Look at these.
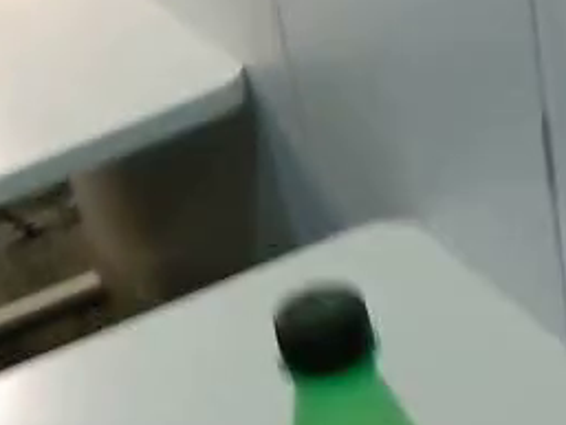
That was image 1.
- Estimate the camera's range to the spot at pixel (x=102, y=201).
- 1.902 meters
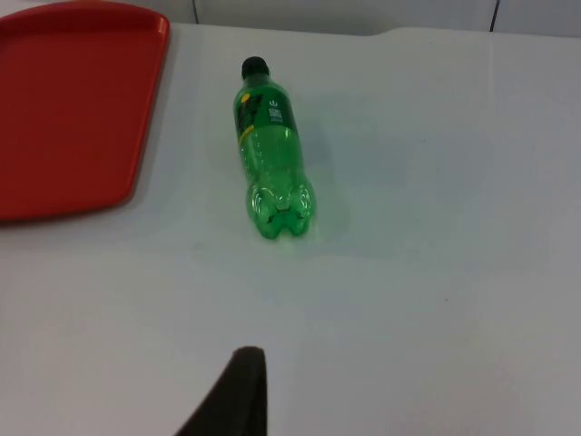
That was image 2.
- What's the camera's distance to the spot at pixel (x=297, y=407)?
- 0.405 meters
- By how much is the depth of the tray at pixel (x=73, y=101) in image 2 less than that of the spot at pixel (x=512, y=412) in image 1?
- 0.107 meters
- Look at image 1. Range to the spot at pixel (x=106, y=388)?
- 0.870 meters
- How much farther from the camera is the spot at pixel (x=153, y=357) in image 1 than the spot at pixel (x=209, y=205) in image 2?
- 0.353 meters
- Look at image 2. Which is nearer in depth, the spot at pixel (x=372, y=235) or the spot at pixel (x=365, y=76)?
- The spot at pixel (x=372, y=235)
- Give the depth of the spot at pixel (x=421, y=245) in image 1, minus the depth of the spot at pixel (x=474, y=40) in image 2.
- 0.241 meters
